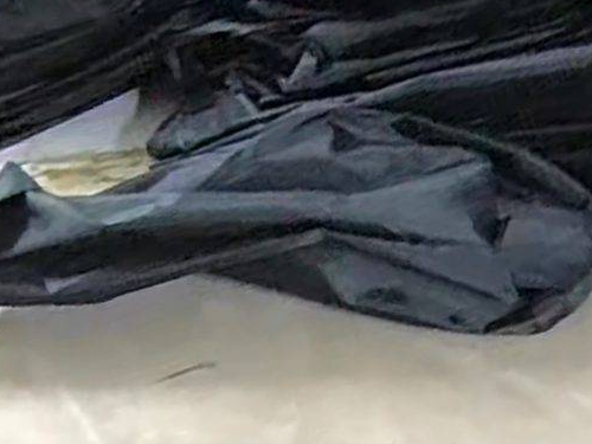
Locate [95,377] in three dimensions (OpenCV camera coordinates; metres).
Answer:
(-0.121, 0.094, 0.555)

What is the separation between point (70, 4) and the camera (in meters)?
0.757

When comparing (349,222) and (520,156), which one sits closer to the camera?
(349,222)

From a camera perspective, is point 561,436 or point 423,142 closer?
point 561,436

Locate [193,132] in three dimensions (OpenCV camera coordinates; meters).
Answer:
(-0.081, -0.071, 0.733)

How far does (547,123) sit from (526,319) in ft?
0.481

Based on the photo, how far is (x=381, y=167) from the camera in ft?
1.963

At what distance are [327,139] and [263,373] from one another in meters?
0.162

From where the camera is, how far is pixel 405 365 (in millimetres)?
573

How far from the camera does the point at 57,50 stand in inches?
31.11

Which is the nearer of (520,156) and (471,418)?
(471,418)

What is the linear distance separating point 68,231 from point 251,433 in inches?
6.29

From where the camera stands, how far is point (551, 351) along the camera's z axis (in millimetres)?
573

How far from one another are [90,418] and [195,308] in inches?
4.04

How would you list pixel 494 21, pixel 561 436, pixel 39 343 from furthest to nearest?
pixel 494 21, pixel 39 343, pixel 561 436

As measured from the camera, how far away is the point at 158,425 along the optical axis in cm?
52.4

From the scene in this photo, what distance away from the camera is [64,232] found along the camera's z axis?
543 millimetres

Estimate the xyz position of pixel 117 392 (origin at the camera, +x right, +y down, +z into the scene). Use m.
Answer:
(-0.106, 0.101, 0.544)

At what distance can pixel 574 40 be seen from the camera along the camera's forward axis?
624mm

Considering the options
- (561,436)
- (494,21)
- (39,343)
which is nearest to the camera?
(561,436)

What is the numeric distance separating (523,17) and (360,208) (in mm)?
194

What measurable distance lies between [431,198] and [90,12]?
14.28 inches

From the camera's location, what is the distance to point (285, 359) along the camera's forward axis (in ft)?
1.882
